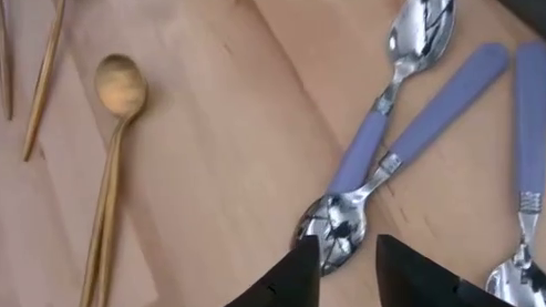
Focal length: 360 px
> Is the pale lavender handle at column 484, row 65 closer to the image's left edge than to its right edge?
no
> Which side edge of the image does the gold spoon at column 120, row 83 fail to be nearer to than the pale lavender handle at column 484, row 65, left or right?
right
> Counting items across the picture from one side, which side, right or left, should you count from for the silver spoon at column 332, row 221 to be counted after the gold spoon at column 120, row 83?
left
